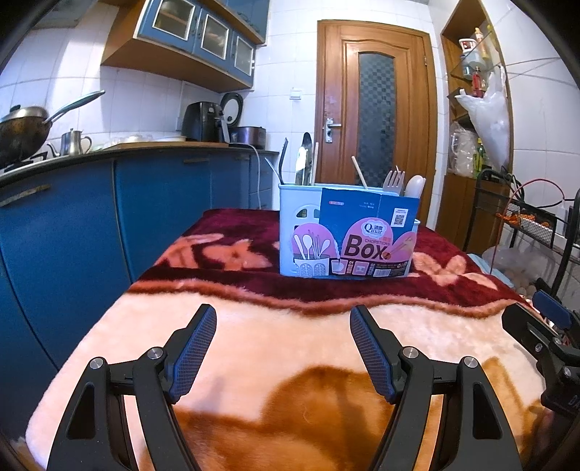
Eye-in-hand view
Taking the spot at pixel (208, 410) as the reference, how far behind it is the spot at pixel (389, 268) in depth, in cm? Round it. Approx. 16 cm.
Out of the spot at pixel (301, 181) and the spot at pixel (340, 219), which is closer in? The spot at pixel (340, 219).
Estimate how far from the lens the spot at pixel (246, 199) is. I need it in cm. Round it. Approx. 127 cm.
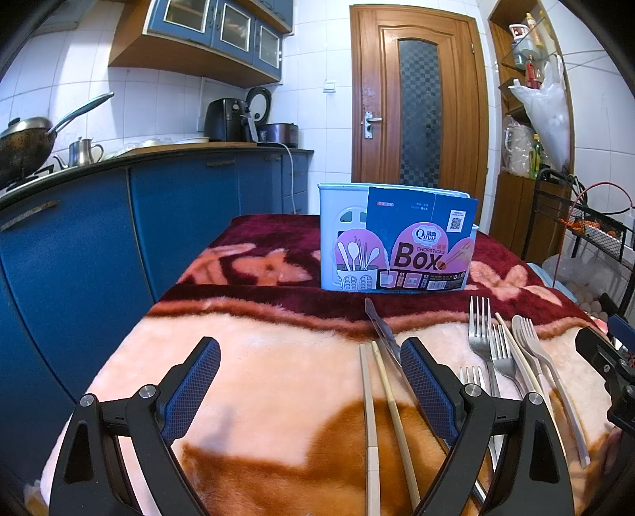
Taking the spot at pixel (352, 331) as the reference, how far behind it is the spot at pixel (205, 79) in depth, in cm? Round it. Approx. 82 cm.
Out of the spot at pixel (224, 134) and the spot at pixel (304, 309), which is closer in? The spot at pixel (304, 309).
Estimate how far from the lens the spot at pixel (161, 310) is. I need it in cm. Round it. Approx. 22 cm.
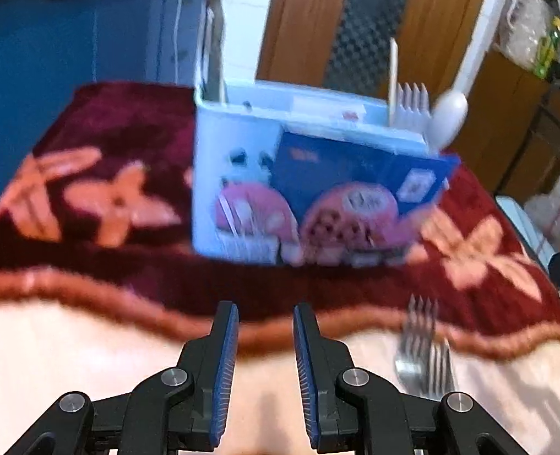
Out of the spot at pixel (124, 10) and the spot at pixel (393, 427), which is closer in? The spot at pixel (393, 427).
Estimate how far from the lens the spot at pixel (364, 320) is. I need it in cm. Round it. Approx. 22 cm.
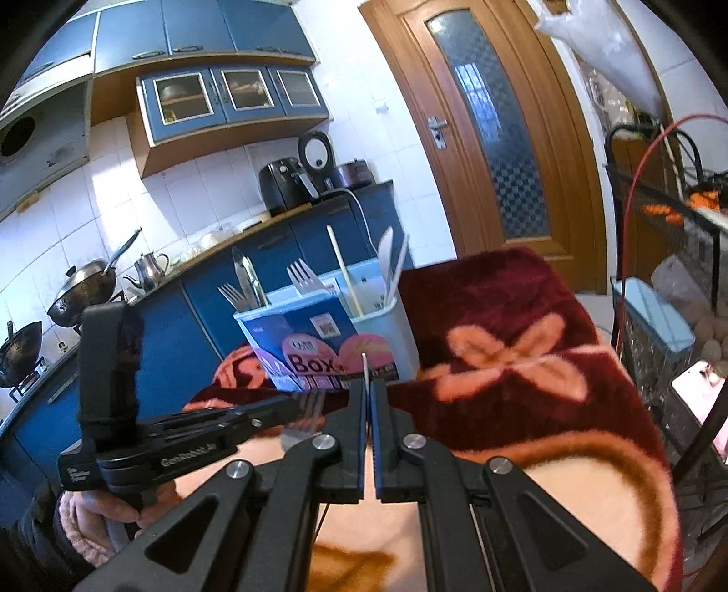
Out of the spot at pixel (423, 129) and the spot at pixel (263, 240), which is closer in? The spot at pixel (263, 240).
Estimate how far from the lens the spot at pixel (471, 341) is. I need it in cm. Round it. Approx. 30 cm.
